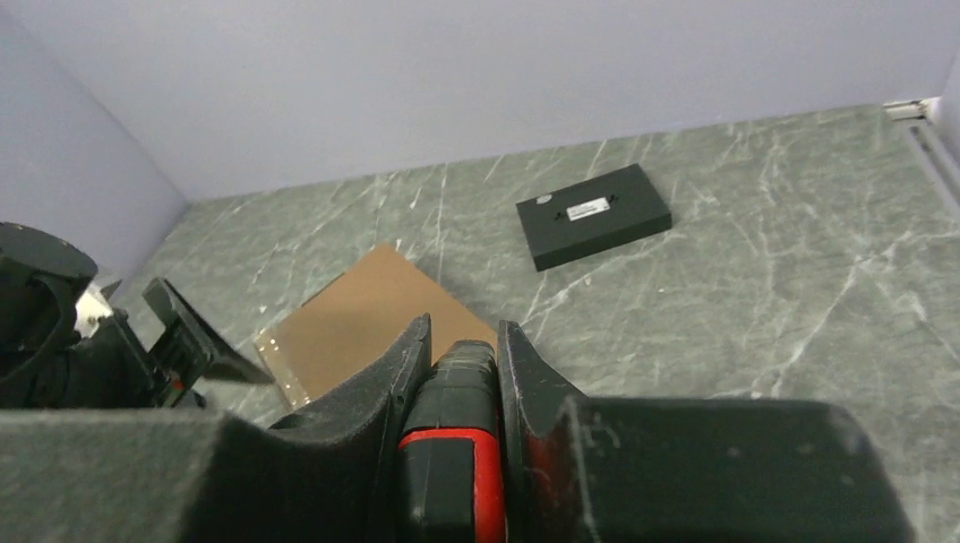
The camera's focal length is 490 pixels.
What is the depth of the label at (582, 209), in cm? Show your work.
Actual size: about 4.7 cm
Opposite edges: (569, 214), (607, 202)
Size in the image = sqrt((607 - 569)^2 + (214 - 202)^2) = 40 px
Distance = focal length * actual size / size in the image = 490 * 4.7 / 40 = 57.6 cm
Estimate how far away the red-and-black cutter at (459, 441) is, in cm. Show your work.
Actual size: about 1.6 cm
Opposite edges: (400, 441), (497, 441)
Size in the image = 497 - 400 = 97 px
Distance = focal length * actual size / size in the image = 490 * 1.6 / 97 = 8.1 cm
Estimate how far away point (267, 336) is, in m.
0.531
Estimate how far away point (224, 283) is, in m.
0.733
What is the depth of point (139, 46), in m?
0.715
